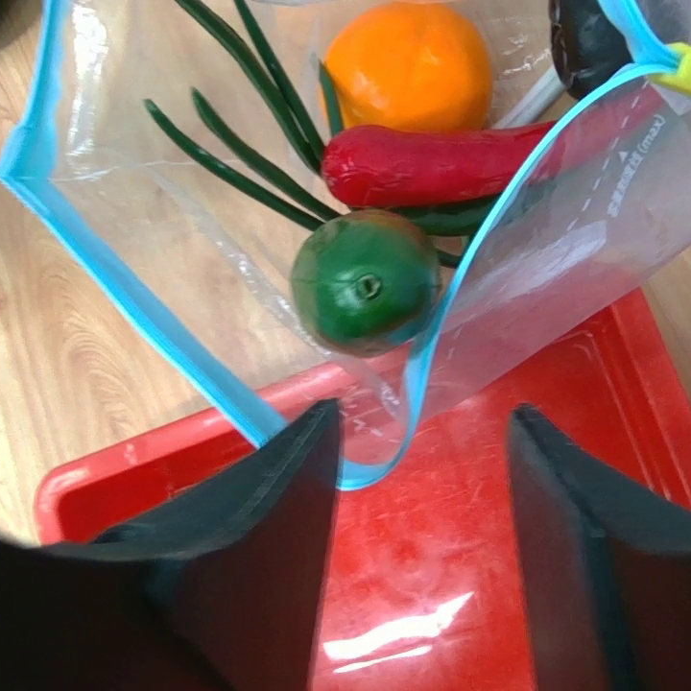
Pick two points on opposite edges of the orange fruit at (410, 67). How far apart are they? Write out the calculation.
True span ~ 8.1 cm
Endpoints: (320, 69), (489, 66)
Span in pixels = sqrt((489 - 320)**2 + (69 - 66)**2) = 169 px
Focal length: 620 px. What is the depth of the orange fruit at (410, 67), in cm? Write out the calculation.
Depth = focal length * true span / span in pixels = 620 * 8.1 / 169 = 29.7 cm
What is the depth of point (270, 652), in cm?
8.7
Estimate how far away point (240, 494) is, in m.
0.090
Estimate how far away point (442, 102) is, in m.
0.283
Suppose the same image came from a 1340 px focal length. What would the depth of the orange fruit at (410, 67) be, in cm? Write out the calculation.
Depth = focal length * true span / span in pixels = 1340 * 8.1 / 169 = 64.2 cm
